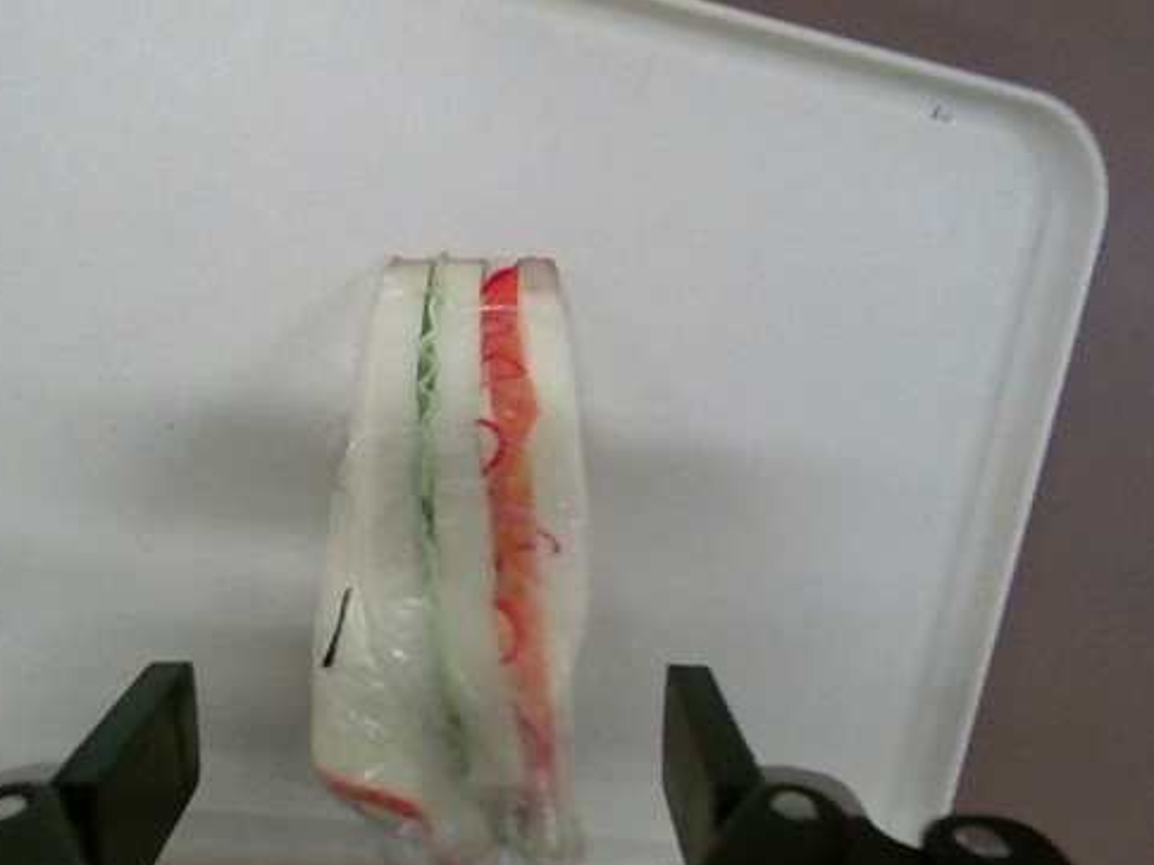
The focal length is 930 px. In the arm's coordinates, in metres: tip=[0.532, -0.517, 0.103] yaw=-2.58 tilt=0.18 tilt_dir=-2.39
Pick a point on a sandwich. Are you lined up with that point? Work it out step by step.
Sandwich: at (458, 623)
Spot straight below the gripper: (417, 614)
Gap right in the picture ~ 0.008 m
Gap up in the picture ~ -0.002 m
Picture right, in the arm's axes = (cos(yaw), sin(yaw)) = (cos(-2.58), sin(-2.58)) = (-0.846, -0.533)
Picture up, in the arm's axes = (-sin(yaw), cos(yaw)) = (0.533, -0.846)
Move = gap right * picture right + gap up * picture up = 0.008 * (-0.846, -0.533) + (-0.002) * (0.533, -0.846) = (-0.008, -0.003) m
New position = tip + move = (0.532, -0.517) + (-0.008, -0.003) = (0.524, -0.520) m
Distance to move = sqrt((-0.008)**2 + (-0.003)**2) = 0.009 m
Lined up (within 0.02 m)? 0.009 < 0.02, so yes
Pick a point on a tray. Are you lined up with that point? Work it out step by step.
Tray: at (22, 287)
Spot straight below the gripper: (417, 614)
Gap right in the picture ~ -0.093 m
Gap up in the picture ~ 0.072 m
Picture right, in the arm's axes = (cos(yaw), sin(yaw)) = (cos(-2.58), sin(-2.58)) = (-0.846, -0.533)
Picture up, in the arm's axes = (-sin(yaw), cos(yaw)) = (0.533, -0.846)
Move = gap right * picture right + gap up * picture up = -0.093 * (-0.846, -0.533) + 0.072 * (0.533, -0.846) = (0.117, -0.011) m
New position = tip + move = (0.532, -0.517) + (0.117, -0.011) = (0.649, -0.528) m
Distance to move = sqrt(0.117**2 + (-0.011)**2) = 0.118 m
Lined up (within 0.02 m)? 0.118 >= 0.02, so no
